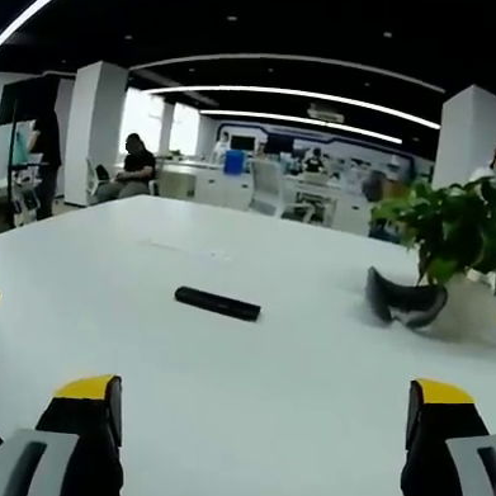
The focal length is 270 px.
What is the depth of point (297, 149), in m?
5.31
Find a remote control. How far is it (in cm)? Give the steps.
Pixel: (217, 303)
Edge pixels: (175, 293), (259, 315)
Span in the image = sqrt((259 - 175)^2 + (315 - 293)^2) = 87 px
True span ≈ 14.7 cm
Distance from the camera = focal length * true span / span in the image = 270 * 14.7 / 87 = 45.6 cm
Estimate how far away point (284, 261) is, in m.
0.68
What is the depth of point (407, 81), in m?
2.90
